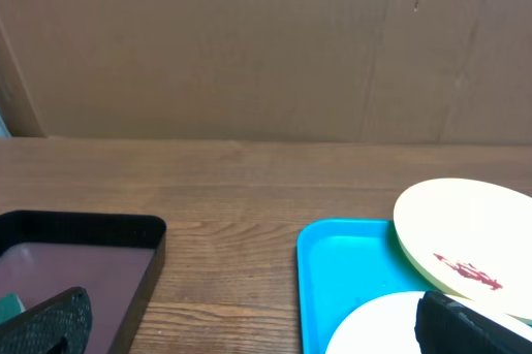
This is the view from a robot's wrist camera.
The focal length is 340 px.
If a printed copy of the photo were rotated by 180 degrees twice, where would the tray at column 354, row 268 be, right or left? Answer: Right.
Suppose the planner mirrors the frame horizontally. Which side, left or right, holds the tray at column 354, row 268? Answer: Left.
